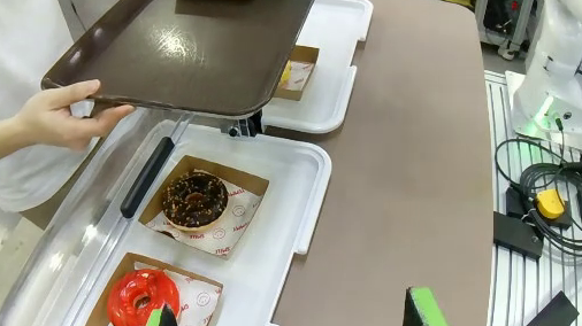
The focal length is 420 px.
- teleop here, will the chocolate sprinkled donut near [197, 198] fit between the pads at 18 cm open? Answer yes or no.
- Yes
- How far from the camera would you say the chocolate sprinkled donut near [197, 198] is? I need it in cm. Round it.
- Approximately 57 cm.
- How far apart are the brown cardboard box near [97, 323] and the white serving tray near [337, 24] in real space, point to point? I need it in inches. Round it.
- That's roughly 29 in.
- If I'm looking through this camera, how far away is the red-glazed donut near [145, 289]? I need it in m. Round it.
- Somewhere near 0.49 m.
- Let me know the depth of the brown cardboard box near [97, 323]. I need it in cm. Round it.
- It's about 48 cm away.
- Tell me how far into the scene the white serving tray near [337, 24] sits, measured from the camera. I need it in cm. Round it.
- I'd estimate 85 cm.
